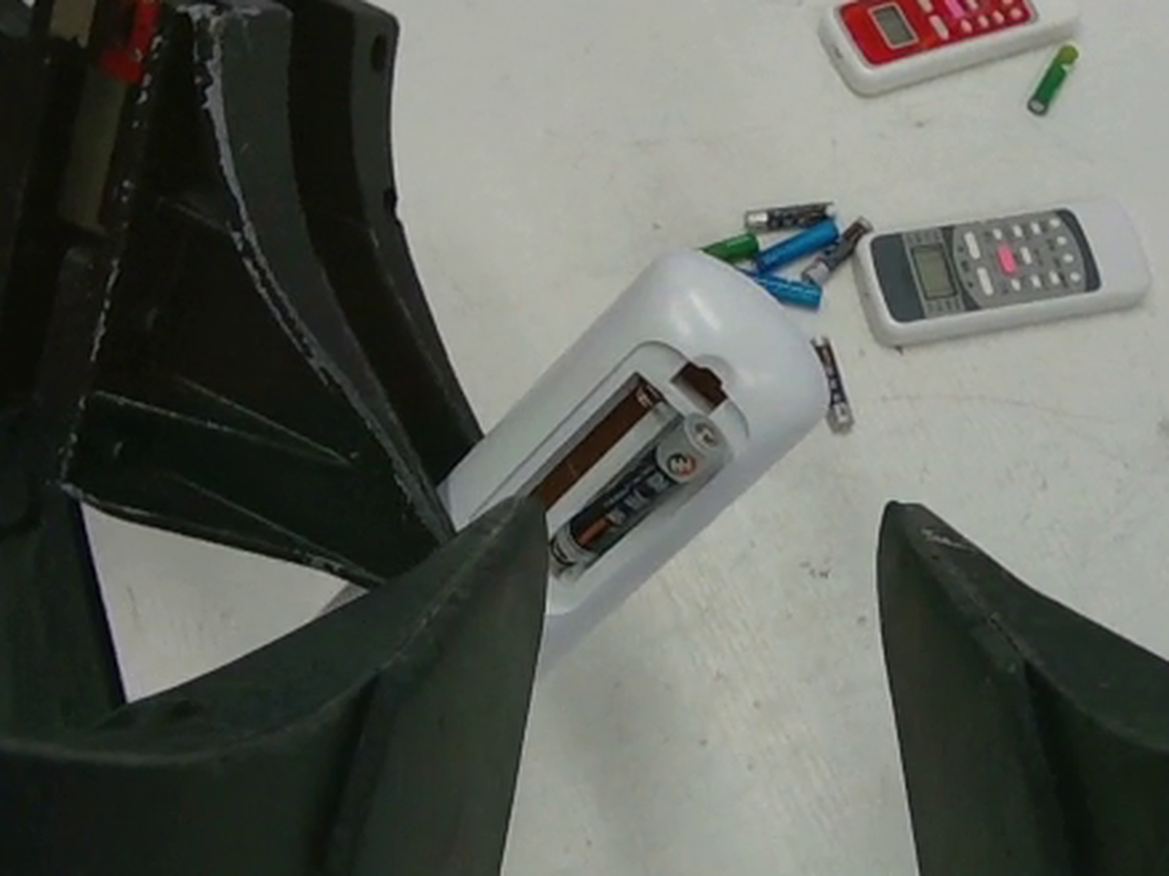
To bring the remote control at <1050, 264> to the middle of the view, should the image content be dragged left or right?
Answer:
left
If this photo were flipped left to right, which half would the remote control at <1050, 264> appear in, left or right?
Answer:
left
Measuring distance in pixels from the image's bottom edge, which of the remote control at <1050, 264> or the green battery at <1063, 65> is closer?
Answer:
the remote control
